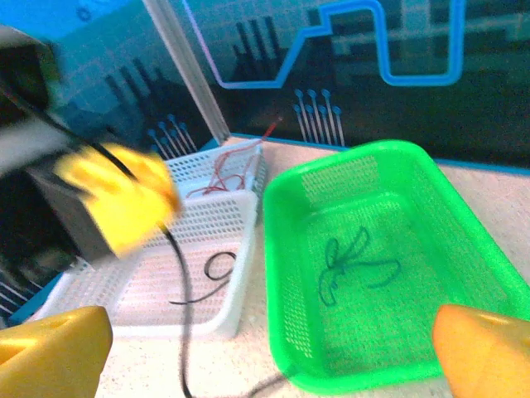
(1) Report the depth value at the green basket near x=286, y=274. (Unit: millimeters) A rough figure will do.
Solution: 462
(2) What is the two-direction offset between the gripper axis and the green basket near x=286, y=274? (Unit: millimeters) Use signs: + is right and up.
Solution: 27, -224
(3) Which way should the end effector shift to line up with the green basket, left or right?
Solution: right
